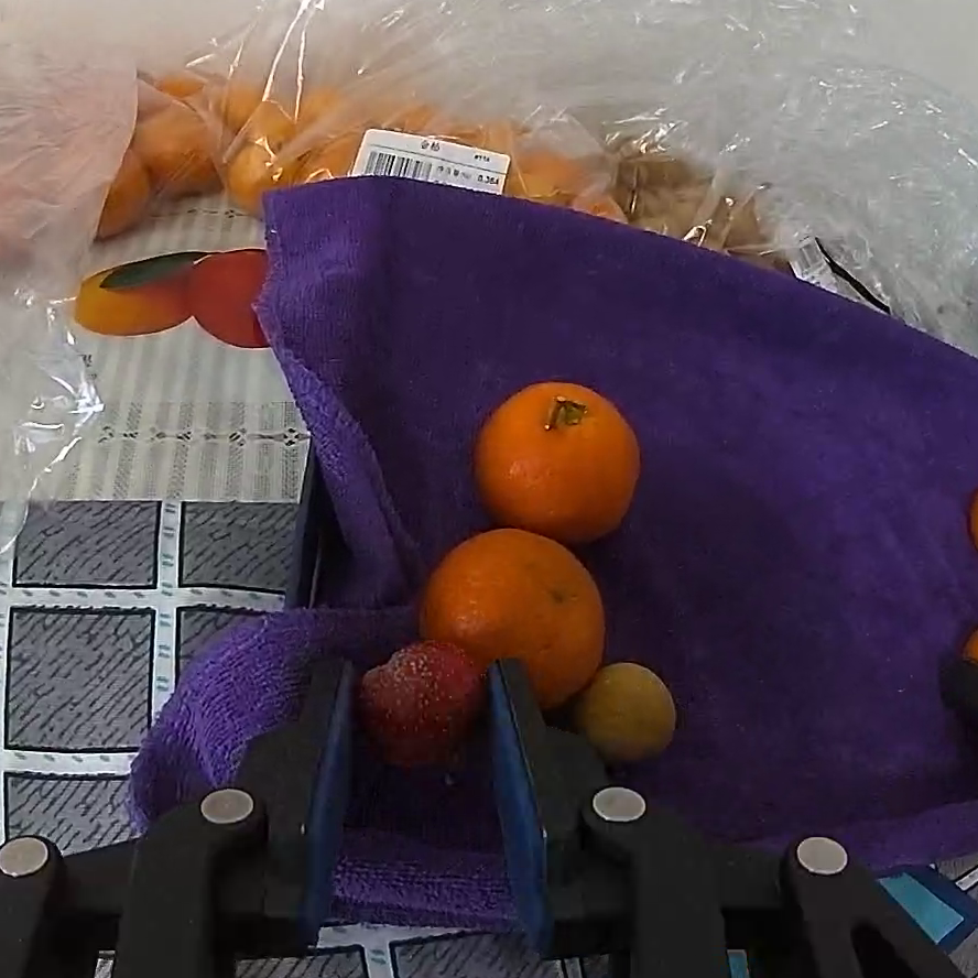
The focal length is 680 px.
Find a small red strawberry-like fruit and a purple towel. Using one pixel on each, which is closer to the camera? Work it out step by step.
Small red strawberry-like fruit: at (420, 702), depth ≈ 10.8 cm
Purple towel: at (793, 567), depth ≈ 18.8 cm
Compare the depths: 10.8 < 18.8
Closer: small red strawberry-like fruit
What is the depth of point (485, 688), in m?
0.113
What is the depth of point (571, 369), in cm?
21.6
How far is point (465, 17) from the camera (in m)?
0.228
